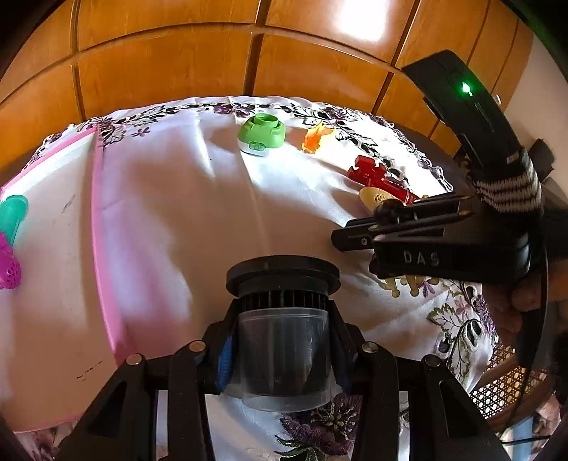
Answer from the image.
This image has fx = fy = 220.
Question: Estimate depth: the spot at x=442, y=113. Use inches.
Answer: 2.3 inches.

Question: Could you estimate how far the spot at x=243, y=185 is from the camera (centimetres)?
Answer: 18.9 centimetres.

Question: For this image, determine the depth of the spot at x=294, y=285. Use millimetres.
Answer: 94 millimetres.

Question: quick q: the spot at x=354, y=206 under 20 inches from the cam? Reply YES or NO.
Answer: YES.

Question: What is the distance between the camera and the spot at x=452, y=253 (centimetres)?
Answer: 6.7 centimetres.

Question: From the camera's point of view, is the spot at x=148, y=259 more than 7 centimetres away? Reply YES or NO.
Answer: YES.

